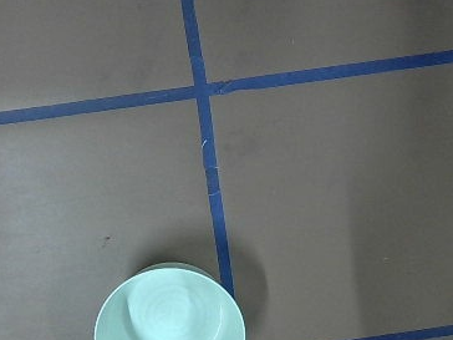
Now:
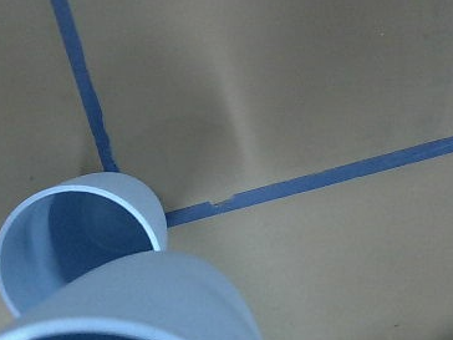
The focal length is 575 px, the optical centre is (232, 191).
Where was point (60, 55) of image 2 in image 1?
out of view
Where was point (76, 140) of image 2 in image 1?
out of view
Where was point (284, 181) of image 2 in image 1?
[21, 108]
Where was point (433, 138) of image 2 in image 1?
[143, 90]
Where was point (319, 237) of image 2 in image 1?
[48, 157]
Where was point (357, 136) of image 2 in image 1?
[82, 79]
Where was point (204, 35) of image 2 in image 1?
out of view
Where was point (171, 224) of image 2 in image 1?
out of view
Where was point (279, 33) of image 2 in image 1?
out of view
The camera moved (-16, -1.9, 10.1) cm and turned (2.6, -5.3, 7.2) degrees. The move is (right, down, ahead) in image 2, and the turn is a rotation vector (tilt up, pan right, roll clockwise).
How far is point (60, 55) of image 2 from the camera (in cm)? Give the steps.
Same point in image 1: out of view, so can't triangulate
Estimated depth ≈ 34.8 cm
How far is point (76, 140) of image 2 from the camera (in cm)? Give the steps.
Same point in image 1: out of view, so can't triangulate
Estimated depth ≈ 35.8 cm
